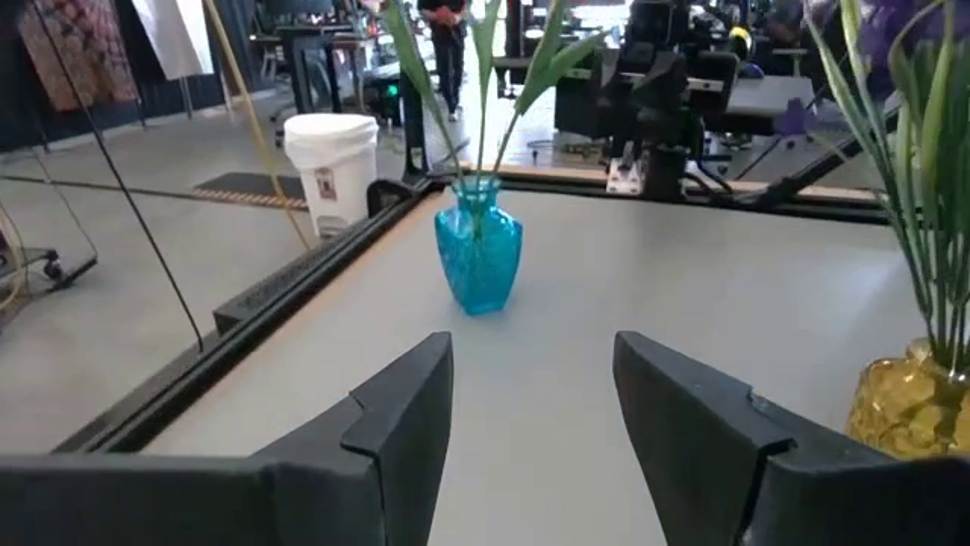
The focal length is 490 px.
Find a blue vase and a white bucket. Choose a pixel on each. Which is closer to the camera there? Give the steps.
Blue vase: at (476, 229), depth: about 45.4 cm
White bucket: at (331, 138), depth: about 234.9 cm
Compare the depths: 45.4 < 234.9
Closer to the camera: blue vase
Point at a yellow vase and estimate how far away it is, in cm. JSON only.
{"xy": [911, 408], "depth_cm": 27.0}
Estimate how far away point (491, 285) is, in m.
0.481
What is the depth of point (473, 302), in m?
0.489
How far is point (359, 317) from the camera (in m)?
0.497
